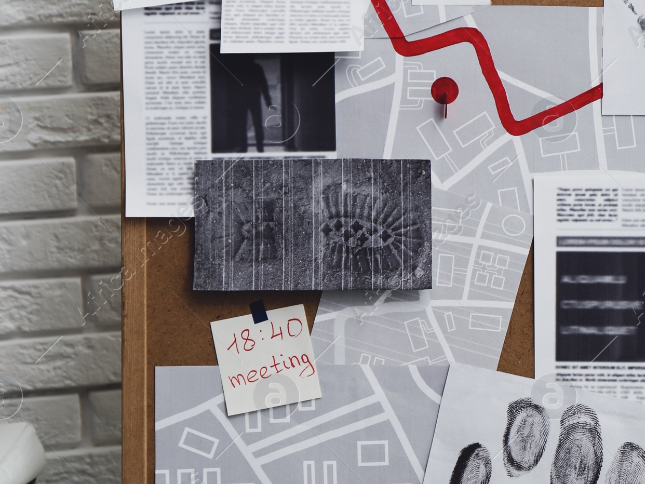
Question: I'm wondering how far the second map printout located at (470, 175) is from pixel (334, 447). A rough figure will do.
Answer: 27 centimetres

Question: Measure pixel (287, 41) to pixel (158, 234), straight line. A rough figure will do.
Answer: 21 centimetres

Question: Give the depth of the second map printout located at (470, 175) relative to the camera. A rough figure will do.
Answer: 94 centimetres

Question: How far is pixel (287, 41) from where the picture was taken? A rough figure will do.
Answer: 92 centimetres

